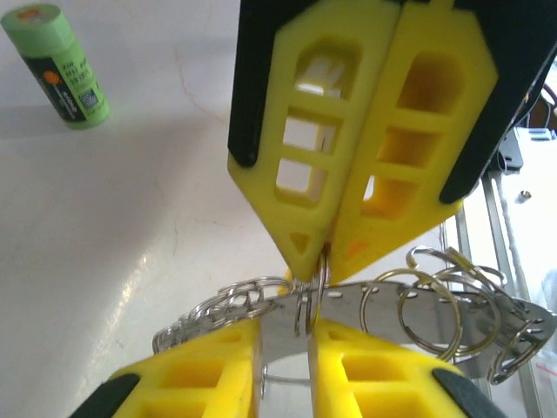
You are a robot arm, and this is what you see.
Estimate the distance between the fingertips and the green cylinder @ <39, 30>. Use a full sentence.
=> The gap from the gripper tips to the green cylinder @ <39, 30> is around 335 mm.
